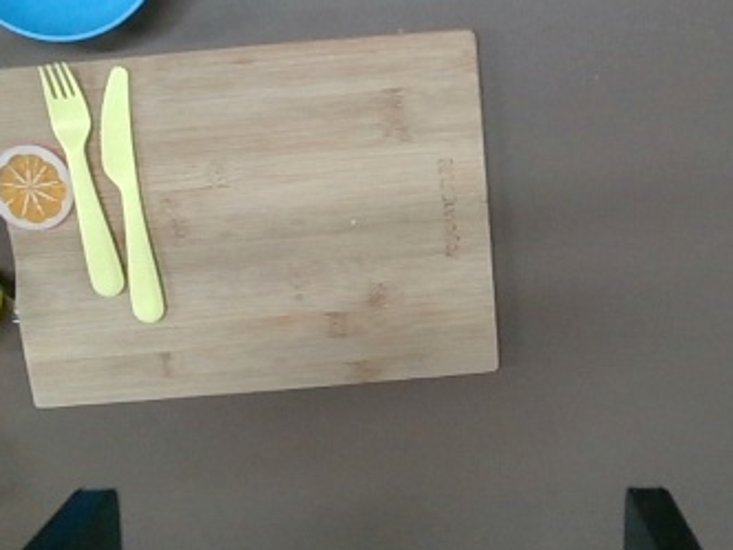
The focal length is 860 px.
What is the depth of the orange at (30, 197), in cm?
57.3
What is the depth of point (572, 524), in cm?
64.0
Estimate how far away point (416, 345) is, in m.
0.599
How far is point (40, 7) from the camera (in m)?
0.533
